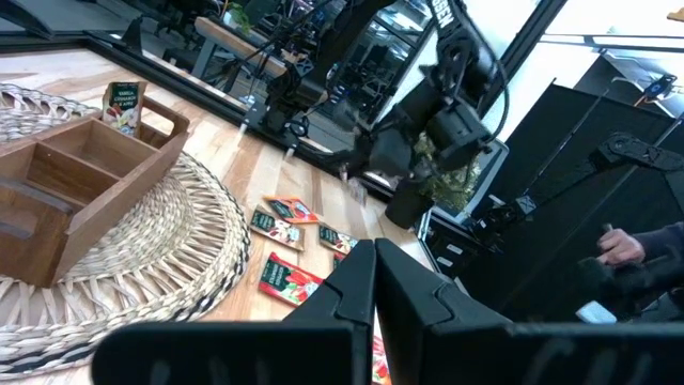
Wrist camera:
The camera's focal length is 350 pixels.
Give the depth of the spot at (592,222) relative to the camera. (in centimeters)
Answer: 201.5cm
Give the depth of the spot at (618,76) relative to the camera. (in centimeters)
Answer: 359.0cm
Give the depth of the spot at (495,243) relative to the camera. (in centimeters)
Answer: 98.5cm
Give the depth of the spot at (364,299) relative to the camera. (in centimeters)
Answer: 6.8cm
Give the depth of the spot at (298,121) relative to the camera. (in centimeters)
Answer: 75.4cm
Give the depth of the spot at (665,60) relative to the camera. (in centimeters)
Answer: 322.8cm
